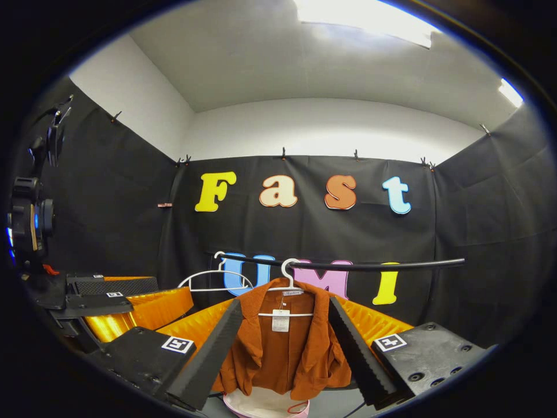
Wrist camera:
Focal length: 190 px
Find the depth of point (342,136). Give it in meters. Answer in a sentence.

Its depth is about 1.603 meters.

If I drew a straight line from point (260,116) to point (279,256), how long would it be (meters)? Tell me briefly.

Straight line: 1.756 meters.

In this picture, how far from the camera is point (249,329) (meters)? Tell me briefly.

0.355 meters from the camera.

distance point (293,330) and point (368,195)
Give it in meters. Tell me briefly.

approx 0.910 meters

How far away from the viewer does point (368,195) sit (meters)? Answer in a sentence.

That's 1.002 meters.

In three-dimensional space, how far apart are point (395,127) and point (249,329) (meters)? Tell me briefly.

Around 2.307 meters.

